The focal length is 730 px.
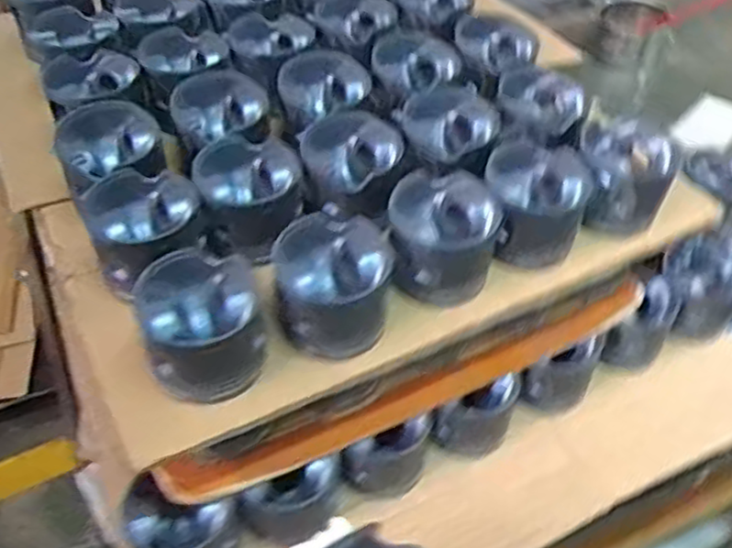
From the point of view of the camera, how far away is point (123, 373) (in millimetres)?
611

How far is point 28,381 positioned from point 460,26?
4.314 ft

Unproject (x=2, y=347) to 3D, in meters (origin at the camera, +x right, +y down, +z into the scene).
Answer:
(-0.812, 0.165, 1.625)

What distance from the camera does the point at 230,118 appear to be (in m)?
0.72

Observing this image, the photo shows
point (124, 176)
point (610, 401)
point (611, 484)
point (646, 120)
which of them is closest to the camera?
point (124, 176)

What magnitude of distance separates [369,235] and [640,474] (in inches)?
13.55

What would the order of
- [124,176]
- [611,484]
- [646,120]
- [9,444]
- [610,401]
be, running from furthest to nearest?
1. [9,444]
2. [646,120]
3. [610,401]
4. [611,484]
5. [124,176]

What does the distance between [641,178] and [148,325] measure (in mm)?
423

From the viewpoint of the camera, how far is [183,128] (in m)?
0.66

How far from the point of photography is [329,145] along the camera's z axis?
657 millimetres

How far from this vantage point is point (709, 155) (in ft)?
3.52

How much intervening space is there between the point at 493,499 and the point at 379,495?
105 mm

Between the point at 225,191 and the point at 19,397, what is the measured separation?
124.6 centimetres

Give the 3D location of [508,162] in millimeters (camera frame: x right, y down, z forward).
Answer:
(125, -98, 639)

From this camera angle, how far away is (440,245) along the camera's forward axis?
565 mm

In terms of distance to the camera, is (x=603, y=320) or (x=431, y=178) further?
(x=603, y=320)

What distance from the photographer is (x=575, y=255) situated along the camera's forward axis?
65.7 cm

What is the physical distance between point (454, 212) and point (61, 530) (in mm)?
1259

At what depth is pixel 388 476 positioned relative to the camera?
0.65 metres

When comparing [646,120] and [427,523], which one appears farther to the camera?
[646,120]

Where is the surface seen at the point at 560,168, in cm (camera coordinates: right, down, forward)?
(16.6, -9.1, 62.3)

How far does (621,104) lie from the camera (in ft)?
4.42

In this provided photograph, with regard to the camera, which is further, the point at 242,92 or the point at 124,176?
the point at 242,92
